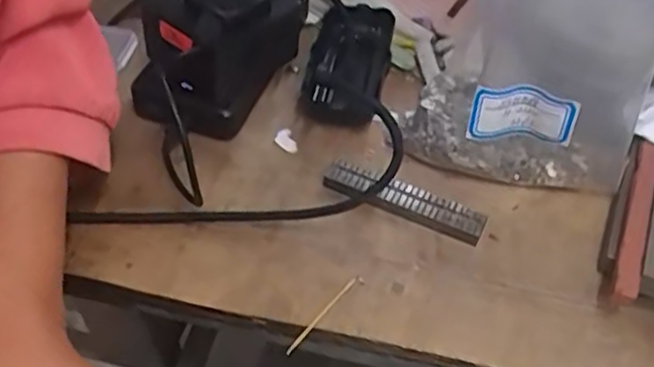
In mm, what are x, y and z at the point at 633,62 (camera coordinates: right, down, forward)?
(172, -68, 392)

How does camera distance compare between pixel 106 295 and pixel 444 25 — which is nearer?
pixel 106 295

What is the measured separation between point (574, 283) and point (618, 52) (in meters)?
0.132

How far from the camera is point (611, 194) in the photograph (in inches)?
17.02

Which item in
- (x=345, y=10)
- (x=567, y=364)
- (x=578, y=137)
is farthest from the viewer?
(x=345, y=10)

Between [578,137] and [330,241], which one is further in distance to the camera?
[578,137]

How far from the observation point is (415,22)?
1.705ft

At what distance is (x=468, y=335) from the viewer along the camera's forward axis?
362 millimetres

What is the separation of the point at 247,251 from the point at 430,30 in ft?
0.748

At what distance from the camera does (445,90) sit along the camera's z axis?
45.5 centimetres

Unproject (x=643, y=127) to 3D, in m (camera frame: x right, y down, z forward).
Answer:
(0.198, -0.035, 0.438)

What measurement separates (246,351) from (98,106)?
180 mm

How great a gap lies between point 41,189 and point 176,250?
0.101 meters

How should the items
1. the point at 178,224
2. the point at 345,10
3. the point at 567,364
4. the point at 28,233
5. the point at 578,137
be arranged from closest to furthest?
1. the point at 28,233
2. the point at 567,364
3. the point at 178,224
4. the point at 578,137
5. the point at 345,10

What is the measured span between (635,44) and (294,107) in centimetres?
21.4

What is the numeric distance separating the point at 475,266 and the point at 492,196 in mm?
57

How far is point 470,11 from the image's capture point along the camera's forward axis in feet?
1.514

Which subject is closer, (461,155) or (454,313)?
(454,313)

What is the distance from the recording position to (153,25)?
16.84 inches

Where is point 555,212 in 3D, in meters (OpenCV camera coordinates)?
(0.141, 0.018, 0.430)

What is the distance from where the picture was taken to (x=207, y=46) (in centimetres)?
40.4

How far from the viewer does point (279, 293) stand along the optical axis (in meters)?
0.377

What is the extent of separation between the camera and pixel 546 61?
44.1cm
